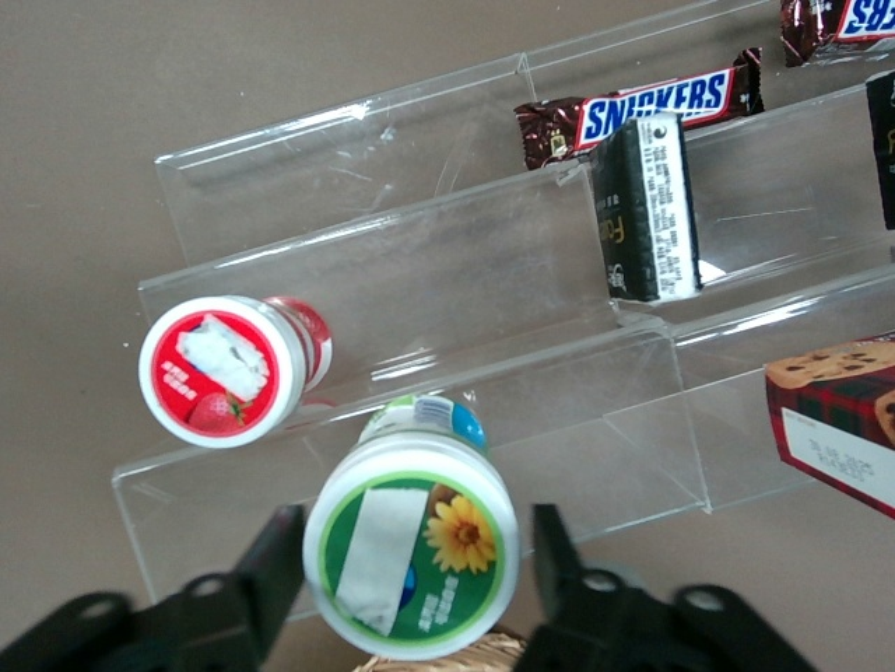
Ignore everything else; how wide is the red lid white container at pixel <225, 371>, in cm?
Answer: 5.2 cm.
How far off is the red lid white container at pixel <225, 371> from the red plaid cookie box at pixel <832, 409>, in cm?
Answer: 20.2 cm.
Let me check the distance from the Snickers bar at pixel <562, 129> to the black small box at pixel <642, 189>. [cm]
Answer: 11.4 cm.
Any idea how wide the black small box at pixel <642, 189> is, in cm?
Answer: 4.2 cm.
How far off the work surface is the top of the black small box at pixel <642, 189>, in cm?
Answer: 14.4 cm.
